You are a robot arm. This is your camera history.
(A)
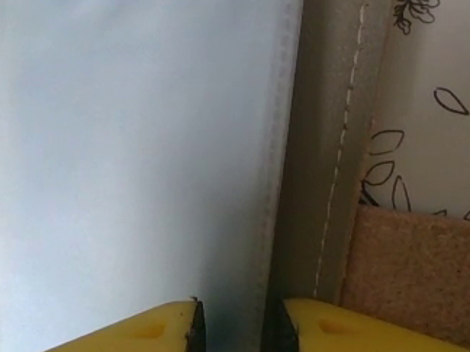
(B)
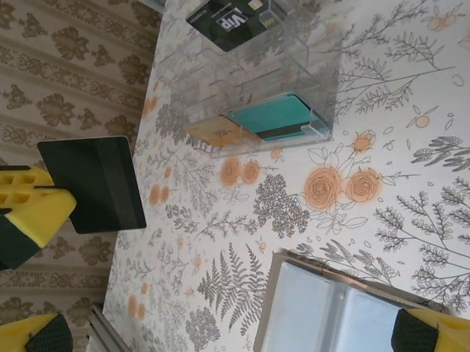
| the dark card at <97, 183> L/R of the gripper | left |
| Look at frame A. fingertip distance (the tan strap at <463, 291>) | 0.035 m |
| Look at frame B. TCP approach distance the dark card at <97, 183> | 0.136 m |
